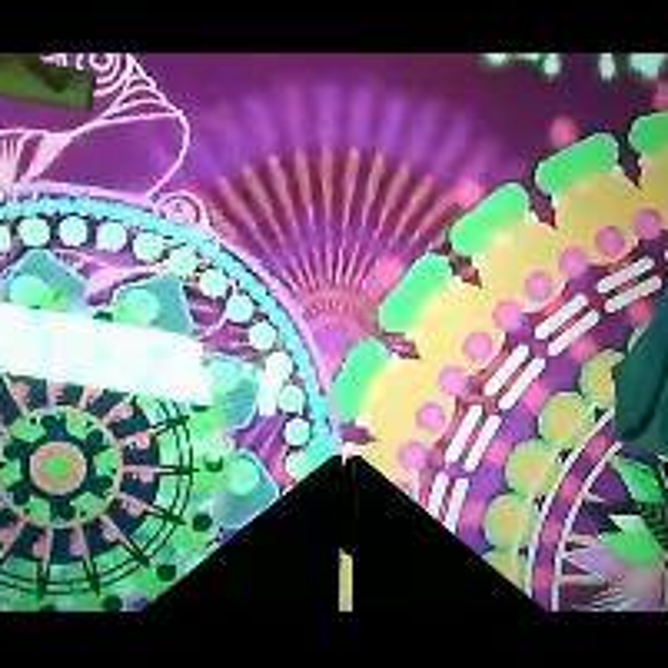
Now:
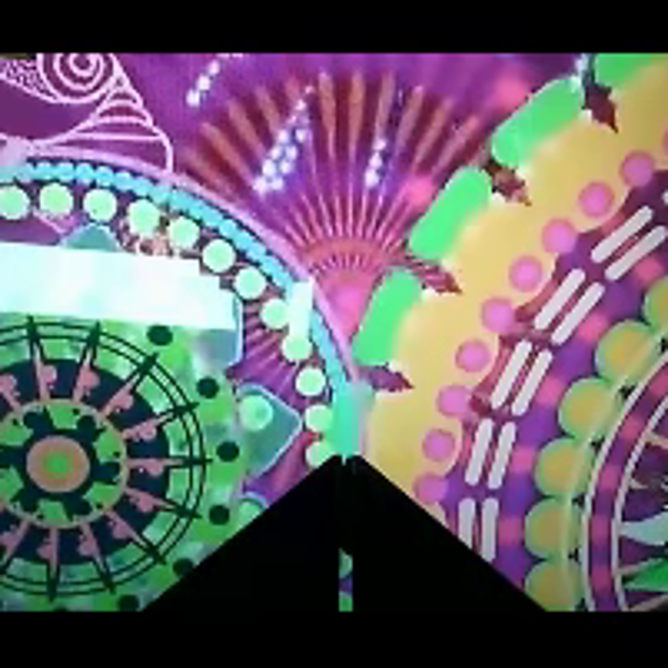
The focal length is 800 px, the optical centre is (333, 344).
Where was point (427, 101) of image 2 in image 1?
[421, 169]
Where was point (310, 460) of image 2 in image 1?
[296, 476]
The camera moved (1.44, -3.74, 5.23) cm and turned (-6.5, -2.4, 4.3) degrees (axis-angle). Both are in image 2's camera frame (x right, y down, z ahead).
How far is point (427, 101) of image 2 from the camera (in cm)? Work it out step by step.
In image 1: (421, 169)
Lens distortion: small
Without the rotation = (421, 169) rotated by (6.5, 2.4, -4.3) degrees = (441, 62)
Disparity in y = 62 − 101 = -39 px
Pixels from centre = 62 − 344 = -282 px
Depth = (focal length × move down − pixels from centre × move ahead) ÷ disparity = (800 × (-3.74) − (-282) × 5.23) ÷ (-39) = (-2992 − (-1474.86)) ÷ (-39) = -1517.14 ÷ (-39) = 38.9 cm
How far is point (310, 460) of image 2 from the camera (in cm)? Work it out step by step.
In image 1: (296, 476)
Lens distortion: small
Without the rotation = (296, 476) rotated by (6.5, 2.4, -4.3) degrees = (336, 385)
Disparity in y = 385 − 460 = -75 px
Pixels from centre = 385 − 344 = 41 px
Depth = (focal length × move down − pixels from centre × move ahead) ÷ disparity = (800 × (-3.74) − 41 × 5.23) ÷ (-75) = (-2992 − 214.43) ÷ (-75) = -3206.43 ÷ (-75) = 42.8 cm
